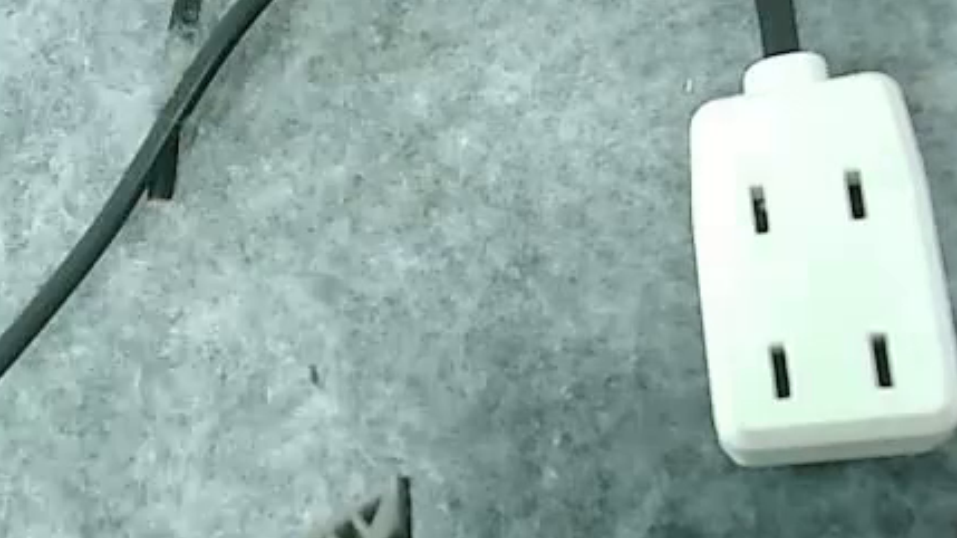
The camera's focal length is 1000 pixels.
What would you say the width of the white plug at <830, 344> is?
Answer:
1.2 inches.
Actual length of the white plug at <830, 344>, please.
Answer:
2.3 inches.
